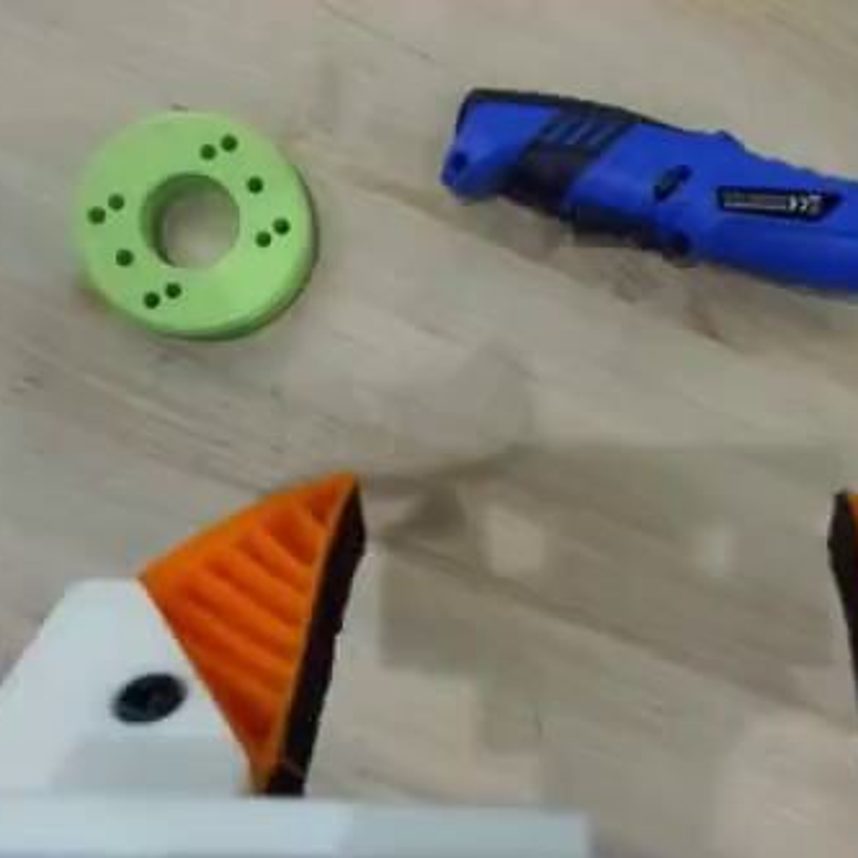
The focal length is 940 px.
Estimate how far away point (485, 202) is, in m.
0.398
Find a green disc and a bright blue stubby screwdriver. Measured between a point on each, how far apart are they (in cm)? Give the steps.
Green disc: pixel (184, 150), depth ≈ 36.7 cm
Bright blue stubby screwdriver: pixel (648, 181), depth ≈ 37.2 cm
Gap across the image ≈ 18.1 cm
Depth gap = 37.2 - 36.7 = 0.5 cm
Total distance = sqrt(gap across the image^2 + depth gap^2) = sqrt(18.1^2 + 0.5^2) = 18.1 cm
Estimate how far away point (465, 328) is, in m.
0.399
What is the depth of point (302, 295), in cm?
39.1
